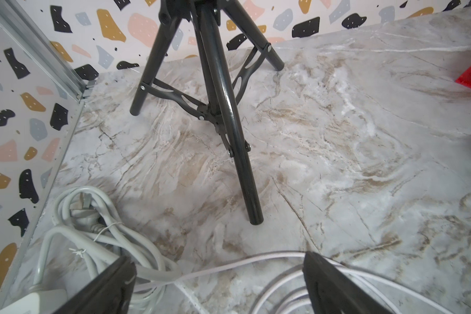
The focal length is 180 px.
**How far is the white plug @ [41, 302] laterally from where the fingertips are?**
left by 16.2 cm

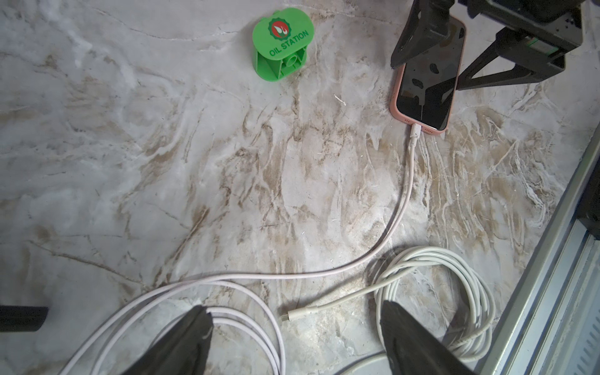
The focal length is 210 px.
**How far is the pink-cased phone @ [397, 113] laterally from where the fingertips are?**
right by 11.7 cm

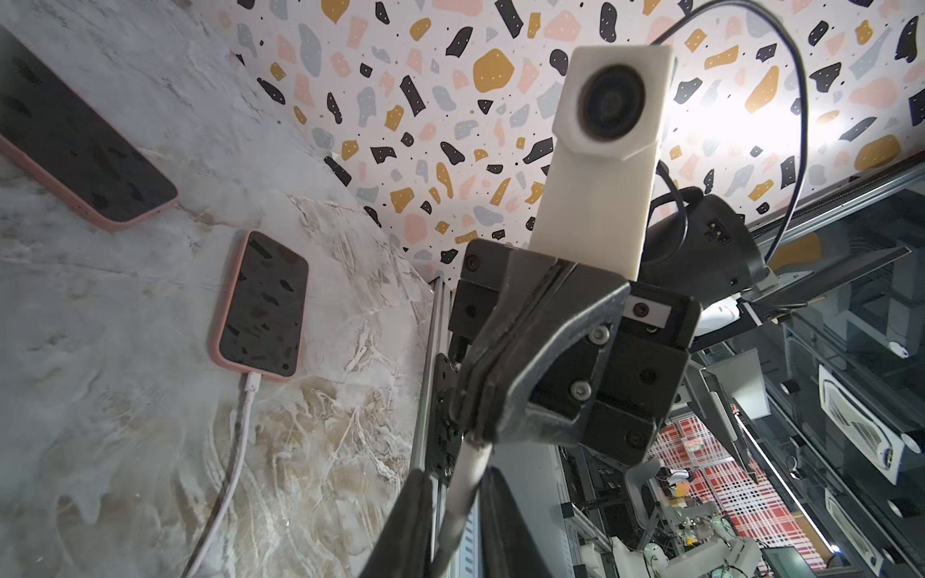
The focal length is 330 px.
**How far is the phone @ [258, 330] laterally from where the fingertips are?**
left by 18.5 cm

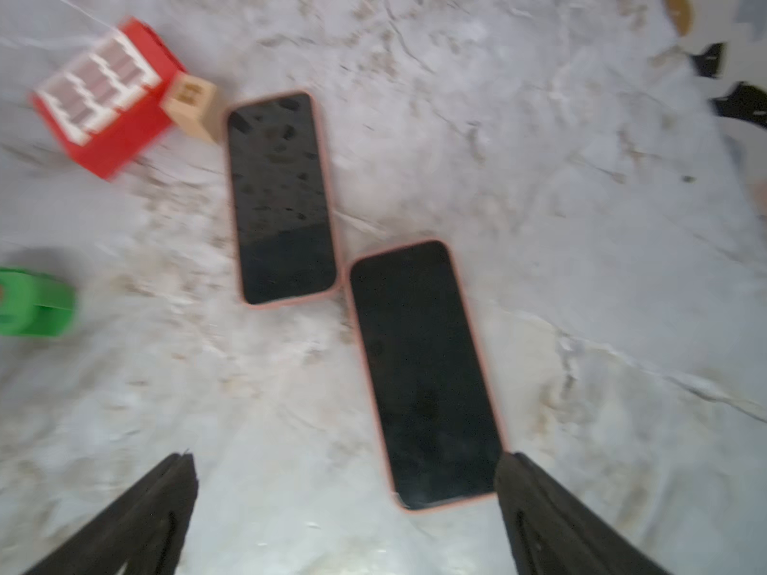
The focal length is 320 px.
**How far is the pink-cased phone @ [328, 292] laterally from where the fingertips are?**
left by 1.5 cm

